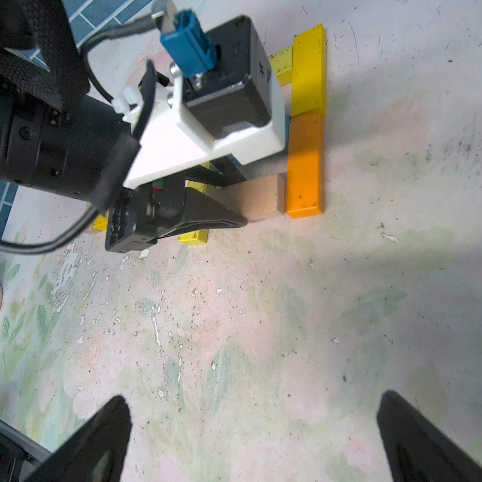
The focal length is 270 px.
With 61 cm more along my pointing direction, would I still be short of the yellow block at (309, 56)? Format: JSON
Answer:
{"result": false}
Distance, please: fingertips to the orange plank at (306, 126). Report lengths in cm. Roughly is fine. Format: JSON
Answer:
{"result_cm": 22}
Relative to the hand, does the yellow block at (309, 56) fall on the left or right? Format: JSON
Answer:
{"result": "right"}
